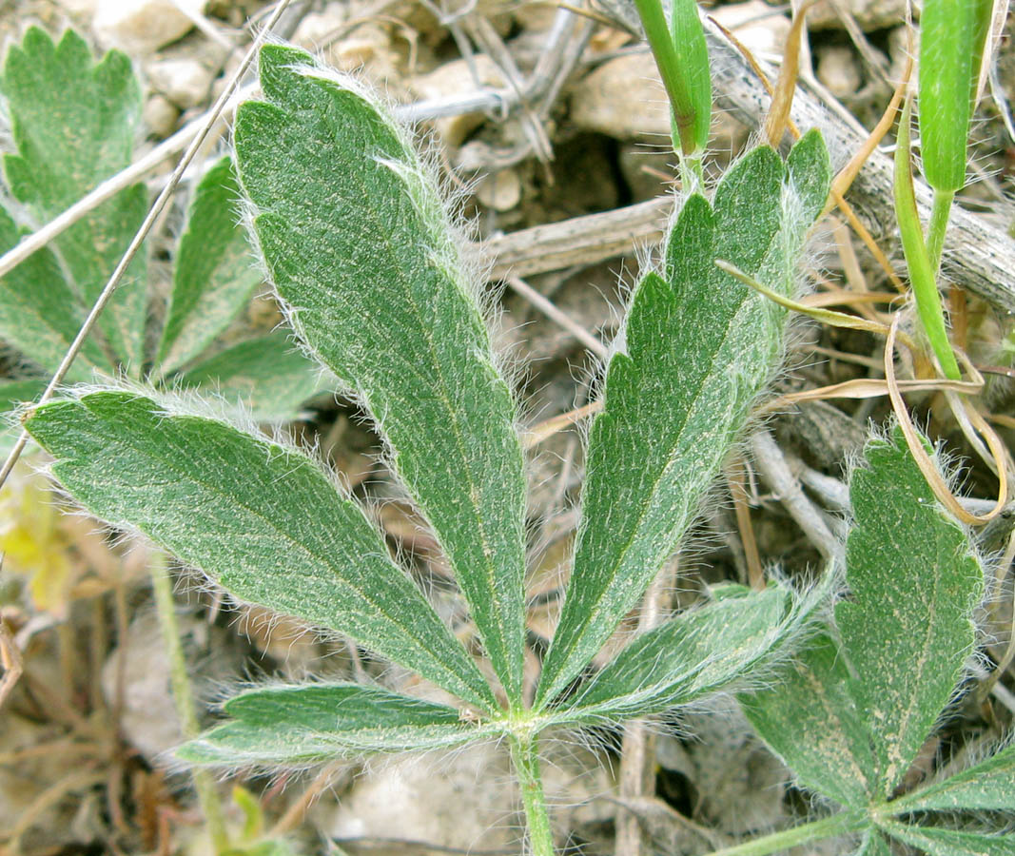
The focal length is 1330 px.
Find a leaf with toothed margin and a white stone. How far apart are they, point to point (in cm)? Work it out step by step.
Leaf with toothed margin: at (393, 319), depth ≈ 7.0 cm
White stone: at (622, 100), depth ≈ 9.7 cm
Offset across the image ≈ 2.3 cm
Depth offset = 9.7 - 7.0 = 2.7 cm
Total distance = √(offset across the image² + depth offset²) = √(2.3² + 2.7²) = 3.5 cm
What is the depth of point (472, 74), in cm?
10.0
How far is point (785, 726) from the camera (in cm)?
7.5
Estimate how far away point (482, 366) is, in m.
0.070
